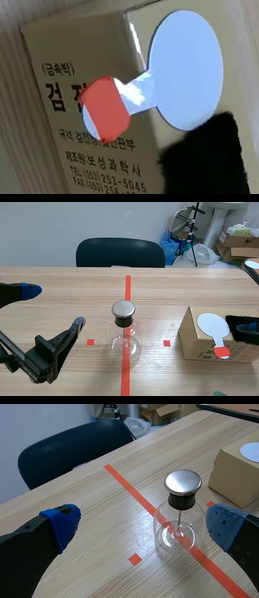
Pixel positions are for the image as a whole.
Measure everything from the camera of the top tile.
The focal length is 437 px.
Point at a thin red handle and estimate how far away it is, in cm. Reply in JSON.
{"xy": [101, 105], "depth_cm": 20.6}
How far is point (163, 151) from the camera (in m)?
0.236
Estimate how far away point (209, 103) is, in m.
0.267
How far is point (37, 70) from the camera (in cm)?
29.2
